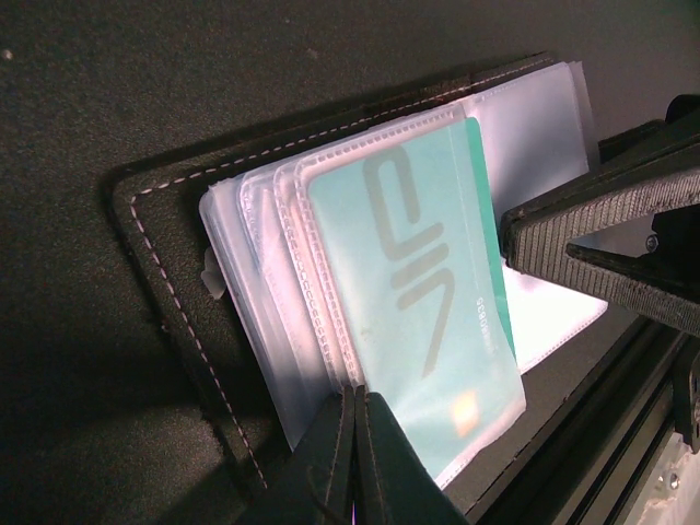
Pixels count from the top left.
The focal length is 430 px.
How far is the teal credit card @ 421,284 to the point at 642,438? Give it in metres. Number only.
0.225
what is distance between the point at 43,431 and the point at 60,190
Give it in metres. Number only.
0.039
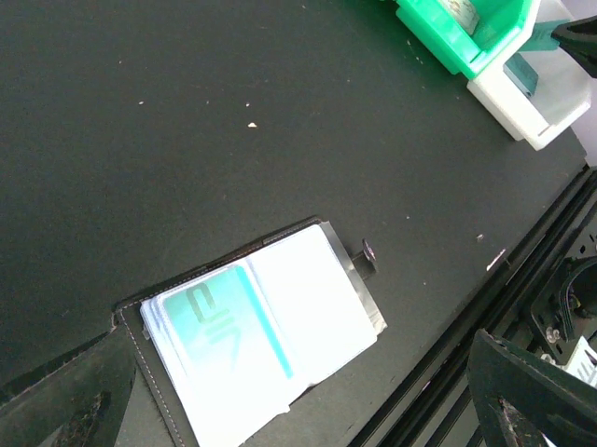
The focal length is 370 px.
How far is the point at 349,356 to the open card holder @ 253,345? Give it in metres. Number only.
0.071
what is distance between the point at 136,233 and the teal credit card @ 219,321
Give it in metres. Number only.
0.074
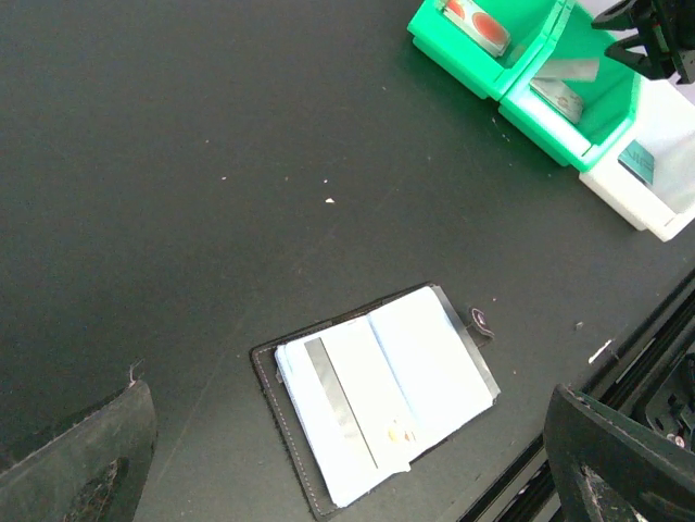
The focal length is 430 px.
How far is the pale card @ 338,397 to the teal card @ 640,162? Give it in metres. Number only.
0.514
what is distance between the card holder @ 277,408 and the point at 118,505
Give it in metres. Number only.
0.170
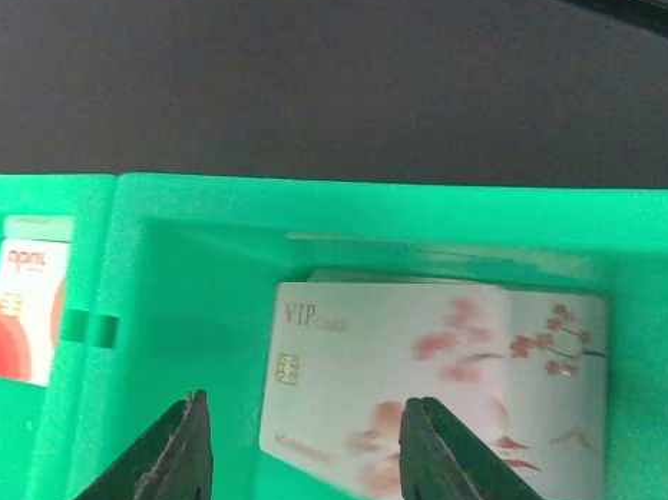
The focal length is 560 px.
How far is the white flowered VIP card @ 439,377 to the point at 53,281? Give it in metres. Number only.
0.146
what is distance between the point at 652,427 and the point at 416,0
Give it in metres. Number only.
0.150
